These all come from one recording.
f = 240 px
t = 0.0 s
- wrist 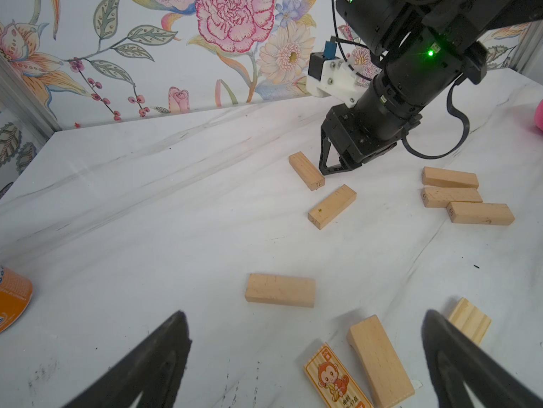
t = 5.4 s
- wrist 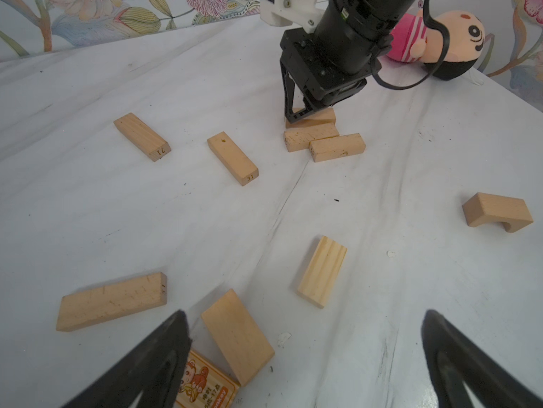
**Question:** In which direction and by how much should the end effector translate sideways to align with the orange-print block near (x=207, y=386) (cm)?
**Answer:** Left by 7.3 cm.

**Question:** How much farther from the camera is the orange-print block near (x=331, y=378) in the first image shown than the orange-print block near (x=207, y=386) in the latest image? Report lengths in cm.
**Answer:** 2.9 cm.

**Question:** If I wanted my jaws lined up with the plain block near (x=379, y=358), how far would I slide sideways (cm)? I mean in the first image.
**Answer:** Right by 6.4 cm.

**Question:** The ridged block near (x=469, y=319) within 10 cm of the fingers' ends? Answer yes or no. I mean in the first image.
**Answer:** No.

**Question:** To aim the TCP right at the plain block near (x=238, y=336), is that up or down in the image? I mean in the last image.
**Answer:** Down.

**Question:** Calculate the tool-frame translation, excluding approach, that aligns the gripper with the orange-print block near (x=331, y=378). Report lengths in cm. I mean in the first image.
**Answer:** Right by 2.4 cm, down by 14.2 cm.

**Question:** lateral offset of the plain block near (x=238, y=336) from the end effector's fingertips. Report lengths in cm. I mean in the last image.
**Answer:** Left by 5.1 cm.

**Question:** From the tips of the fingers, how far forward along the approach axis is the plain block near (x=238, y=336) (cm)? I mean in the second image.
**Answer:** 5.6 cm.

